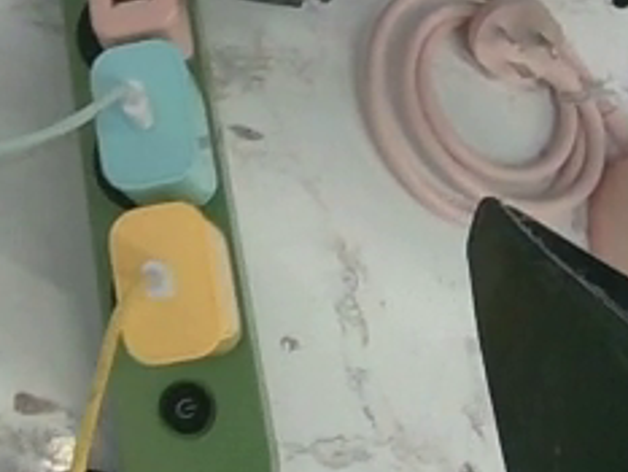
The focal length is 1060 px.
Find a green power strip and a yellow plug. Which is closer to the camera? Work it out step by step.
Green power strip: pixel (192, 427), depth ≈ 32.4 cm
Yellow plug: pixel (173, 279), depth ≈ 28.5 cm
Depths: 28.5 < 32.4
Closer: yellow plug
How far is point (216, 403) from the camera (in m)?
0.326
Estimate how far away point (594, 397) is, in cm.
10.1
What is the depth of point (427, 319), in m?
0.404
